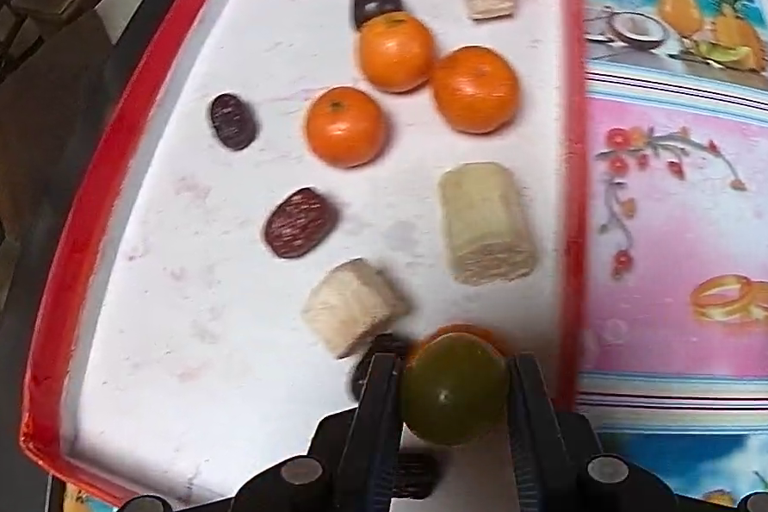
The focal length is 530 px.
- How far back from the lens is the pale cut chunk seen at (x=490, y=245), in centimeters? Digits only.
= 17.9
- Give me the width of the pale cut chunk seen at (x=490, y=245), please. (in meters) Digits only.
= 0.029
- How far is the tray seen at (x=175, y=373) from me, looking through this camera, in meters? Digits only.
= 0.185
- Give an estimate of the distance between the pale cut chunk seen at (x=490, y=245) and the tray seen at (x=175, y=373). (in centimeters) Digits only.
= 13.3
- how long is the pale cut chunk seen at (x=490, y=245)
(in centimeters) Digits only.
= 4.3
